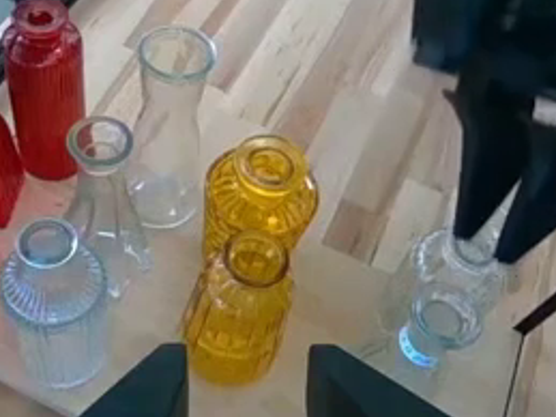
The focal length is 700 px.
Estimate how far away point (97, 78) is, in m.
0.65
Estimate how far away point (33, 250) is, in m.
0.35
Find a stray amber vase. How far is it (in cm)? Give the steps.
Position in the image: (243, 291)
Endpoints: (193, 292), (285, 323)
Span in the image = sqrt((285 - 193)^2 + (323 - 292)^2) = 97 px
Physical span: about 5.7 cm
Depth = focal length * physical span / span in the image = 700 * 5.7 / 97 = 41.1 cm
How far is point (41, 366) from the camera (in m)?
0.41
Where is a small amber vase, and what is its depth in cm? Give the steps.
Position in the image: (262, 188)
Endpoints: (207, 197), (316, 197)
Span in the image = 316 - 207 = 109 px
Physical span: about 6.7 cm
Depth = focal length * physical span / span in the image = 700 * 6.7 / 109 = 43.0 cm
